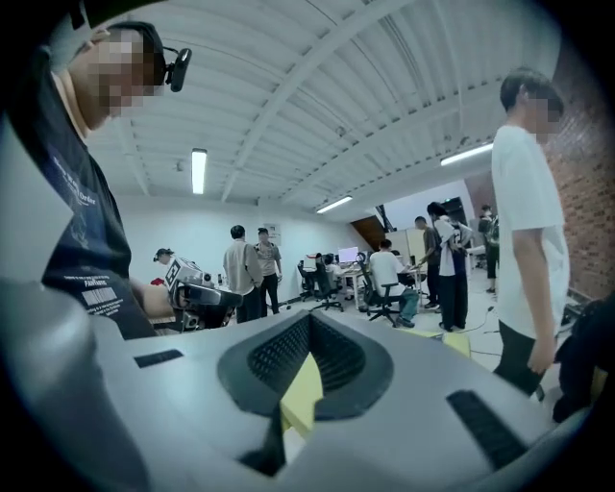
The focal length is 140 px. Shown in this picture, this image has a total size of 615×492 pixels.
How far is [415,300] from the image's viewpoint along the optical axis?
1.74m

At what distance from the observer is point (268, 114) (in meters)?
1.30

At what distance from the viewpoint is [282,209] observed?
4.20m

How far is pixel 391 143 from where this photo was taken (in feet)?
7.00

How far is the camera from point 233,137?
1.73 m

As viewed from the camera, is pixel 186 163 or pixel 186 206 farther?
pixel 186 206

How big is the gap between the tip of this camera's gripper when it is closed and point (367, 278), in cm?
227.2

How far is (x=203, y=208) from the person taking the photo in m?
2.93

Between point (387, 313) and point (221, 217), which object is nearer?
point (387, 313)

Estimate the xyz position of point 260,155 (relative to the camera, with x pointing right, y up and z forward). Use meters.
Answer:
(-0.857, 1.503, 2.267)

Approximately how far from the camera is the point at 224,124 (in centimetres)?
145.4

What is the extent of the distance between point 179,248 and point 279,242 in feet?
7.92

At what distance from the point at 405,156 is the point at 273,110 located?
106.30 inches

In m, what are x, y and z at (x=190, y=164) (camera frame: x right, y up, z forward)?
(-2.129, 1.360, 1.991)

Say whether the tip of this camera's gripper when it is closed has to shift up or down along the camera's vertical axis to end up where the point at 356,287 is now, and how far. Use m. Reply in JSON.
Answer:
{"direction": "down", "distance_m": 0.898}

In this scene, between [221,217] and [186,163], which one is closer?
[186,163]

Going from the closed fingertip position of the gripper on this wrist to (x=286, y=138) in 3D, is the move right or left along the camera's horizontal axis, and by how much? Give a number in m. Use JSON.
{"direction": "left", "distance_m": 0.348}

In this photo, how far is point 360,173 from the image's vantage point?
10.435ft

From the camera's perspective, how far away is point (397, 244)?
18.433ft

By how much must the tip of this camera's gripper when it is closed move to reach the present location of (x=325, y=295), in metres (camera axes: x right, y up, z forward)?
(0.313, -1.025, 2.632)

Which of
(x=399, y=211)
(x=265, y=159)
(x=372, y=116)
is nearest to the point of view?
(x=372, y=116)

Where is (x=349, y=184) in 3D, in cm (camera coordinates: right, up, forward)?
(106.2, 152.1, 367.8)

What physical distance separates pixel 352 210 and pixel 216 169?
4064 mm

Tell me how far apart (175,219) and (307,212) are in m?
3.72

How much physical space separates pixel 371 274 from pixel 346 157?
206.1 centimetres

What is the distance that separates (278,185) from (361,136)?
2172 mm

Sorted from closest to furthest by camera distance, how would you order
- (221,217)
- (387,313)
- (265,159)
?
(387,313) < (265,159) < (221,217)
